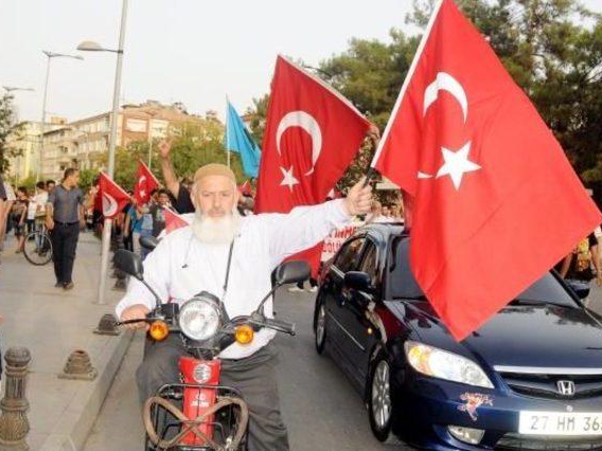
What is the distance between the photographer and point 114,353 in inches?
307

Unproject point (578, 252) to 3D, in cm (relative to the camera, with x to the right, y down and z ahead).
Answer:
(385, 38, 1097)

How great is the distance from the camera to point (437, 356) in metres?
5.18

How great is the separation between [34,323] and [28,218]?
553 inches

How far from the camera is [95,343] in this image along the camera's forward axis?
8200 millimetres

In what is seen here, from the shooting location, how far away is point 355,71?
4435cm

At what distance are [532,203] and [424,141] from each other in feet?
2.22

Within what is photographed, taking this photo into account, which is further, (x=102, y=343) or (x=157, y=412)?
(x=102, y=343)

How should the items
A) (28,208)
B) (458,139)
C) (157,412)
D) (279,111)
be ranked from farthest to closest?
(28,208) > (279,111) > (458,139) > (157,412)

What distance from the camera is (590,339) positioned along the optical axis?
5470 mm

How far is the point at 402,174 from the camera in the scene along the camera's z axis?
439 cm

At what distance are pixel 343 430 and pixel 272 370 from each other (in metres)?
2.28

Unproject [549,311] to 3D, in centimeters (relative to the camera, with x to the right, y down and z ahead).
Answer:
(191, 66, 608)

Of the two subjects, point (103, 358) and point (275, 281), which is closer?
point (275, 281)

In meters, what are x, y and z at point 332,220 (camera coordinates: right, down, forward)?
(0.15, -0.02, 3.77)

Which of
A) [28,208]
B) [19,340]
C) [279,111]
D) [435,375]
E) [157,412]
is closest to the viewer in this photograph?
[157,412]

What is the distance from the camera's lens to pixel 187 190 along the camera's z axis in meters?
9.99

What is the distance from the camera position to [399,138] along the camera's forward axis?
4.41 metres

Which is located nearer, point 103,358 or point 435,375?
point 435,375

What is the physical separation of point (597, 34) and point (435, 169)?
31.4 m

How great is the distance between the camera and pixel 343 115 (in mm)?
5751

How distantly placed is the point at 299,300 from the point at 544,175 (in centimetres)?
983

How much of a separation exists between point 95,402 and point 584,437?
11.8ft
